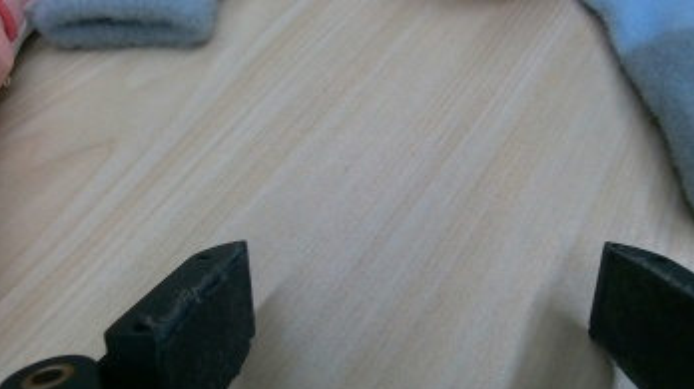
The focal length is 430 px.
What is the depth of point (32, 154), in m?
0.127
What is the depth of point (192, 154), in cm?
12.7
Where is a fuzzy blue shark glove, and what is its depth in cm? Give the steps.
Position in the image: (80, 24)
Edge pixels: (34, 24), (214, 24)
Apparent size = 214 - 34 = 180 px
Physical size ≈ 5.6 cm
Distance from the camera = focal length * physical size / apparent size = 430 * 5.6 / 180 = 13.4 cm
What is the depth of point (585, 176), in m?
0.124
